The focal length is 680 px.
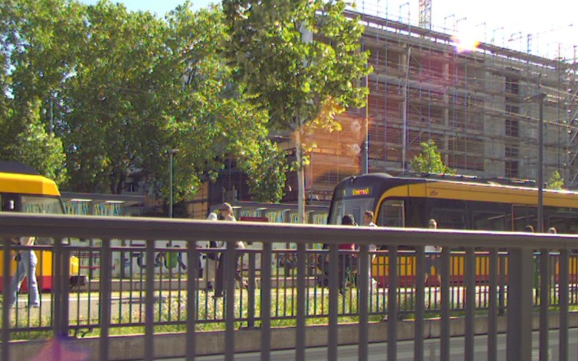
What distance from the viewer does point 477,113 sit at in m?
69.9

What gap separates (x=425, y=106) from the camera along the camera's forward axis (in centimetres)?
7355

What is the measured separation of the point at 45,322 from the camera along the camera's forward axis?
7441 millimetres

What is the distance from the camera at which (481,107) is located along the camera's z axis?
66991 mm

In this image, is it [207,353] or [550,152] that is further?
[550,152]

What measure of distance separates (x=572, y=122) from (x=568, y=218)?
49994 mm

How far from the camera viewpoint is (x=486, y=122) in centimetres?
6971

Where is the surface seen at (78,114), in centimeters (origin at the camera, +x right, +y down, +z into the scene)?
(-1287, -387, 4118)

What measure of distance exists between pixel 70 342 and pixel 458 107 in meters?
68.0

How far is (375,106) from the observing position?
6188 cm

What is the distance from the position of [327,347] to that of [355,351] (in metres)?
0.49

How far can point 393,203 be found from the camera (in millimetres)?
21983

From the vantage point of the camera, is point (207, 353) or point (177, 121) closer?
point (207, 353)

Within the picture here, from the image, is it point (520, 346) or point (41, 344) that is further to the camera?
point (41, 344)

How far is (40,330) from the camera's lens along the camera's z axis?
7547 mm

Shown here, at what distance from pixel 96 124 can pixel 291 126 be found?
32.1m

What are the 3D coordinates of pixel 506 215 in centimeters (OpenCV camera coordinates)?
(666, 108, 2182)

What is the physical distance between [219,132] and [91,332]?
33.9m

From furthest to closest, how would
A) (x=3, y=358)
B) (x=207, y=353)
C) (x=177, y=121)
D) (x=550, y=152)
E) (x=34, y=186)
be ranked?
(x=550, y=152)
(x=177, y=121)
(x=34, y=186)
(x=207, y=353)
(x=3, y=358)

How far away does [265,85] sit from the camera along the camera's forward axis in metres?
10.2

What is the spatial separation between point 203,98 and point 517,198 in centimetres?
2801

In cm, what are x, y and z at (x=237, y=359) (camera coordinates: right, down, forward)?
(-64, 214, 835)

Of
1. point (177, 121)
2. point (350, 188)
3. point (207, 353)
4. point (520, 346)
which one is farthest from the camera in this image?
point (177, 121)
